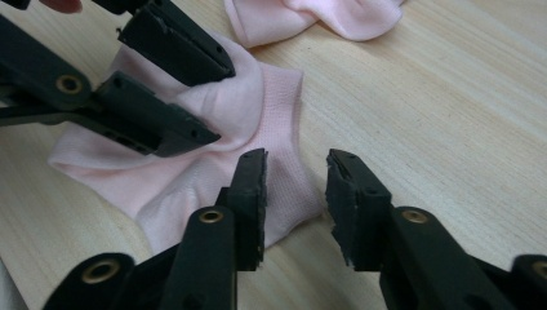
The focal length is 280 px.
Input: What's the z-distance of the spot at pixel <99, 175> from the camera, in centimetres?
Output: 12.1cm
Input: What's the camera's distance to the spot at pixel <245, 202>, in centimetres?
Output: 6.2cm
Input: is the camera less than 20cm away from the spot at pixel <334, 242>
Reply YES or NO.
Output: YES
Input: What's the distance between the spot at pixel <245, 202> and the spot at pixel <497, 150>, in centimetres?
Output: 11.2cm
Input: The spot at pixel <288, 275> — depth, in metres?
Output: 0.105m
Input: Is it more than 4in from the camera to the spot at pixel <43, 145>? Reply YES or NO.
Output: YES
